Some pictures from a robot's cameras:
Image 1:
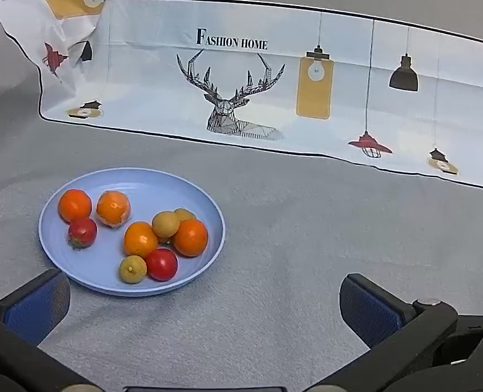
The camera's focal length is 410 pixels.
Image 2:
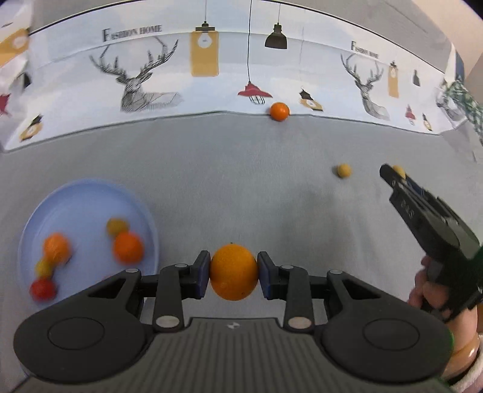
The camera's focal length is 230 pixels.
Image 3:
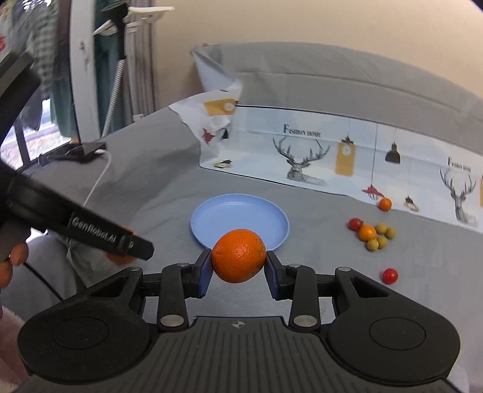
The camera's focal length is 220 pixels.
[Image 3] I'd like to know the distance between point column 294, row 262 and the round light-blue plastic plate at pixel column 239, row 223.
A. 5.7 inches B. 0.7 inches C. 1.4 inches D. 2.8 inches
A
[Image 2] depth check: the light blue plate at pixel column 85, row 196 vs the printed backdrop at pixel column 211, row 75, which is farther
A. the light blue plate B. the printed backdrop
B
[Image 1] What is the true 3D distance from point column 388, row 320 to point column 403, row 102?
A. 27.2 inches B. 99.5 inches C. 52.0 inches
A
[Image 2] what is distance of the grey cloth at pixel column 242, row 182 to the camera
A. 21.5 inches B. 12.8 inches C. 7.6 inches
B
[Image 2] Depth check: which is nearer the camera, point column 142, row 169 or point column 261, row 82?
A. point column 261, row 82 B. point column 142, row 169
B
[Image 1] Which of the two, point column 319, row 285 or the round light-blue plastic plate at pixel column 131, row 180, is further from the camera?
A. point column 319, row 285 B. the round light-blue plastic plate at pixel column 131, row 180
B
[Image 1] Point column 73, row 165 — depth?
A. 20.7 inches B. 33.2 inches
A
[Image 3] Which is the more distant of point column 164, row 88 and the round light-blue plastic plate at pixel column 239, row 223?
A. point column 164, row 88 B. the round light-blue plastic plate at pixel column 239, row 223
A
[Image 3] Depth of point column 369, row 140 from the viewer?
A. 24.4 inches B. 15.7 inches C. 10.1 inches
A
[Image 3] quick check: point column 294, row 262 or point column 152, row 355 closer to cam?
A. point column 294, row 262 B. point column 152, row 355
B
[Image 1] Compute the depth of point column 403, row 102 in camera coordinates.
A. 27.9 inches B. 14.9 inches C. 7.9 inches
A
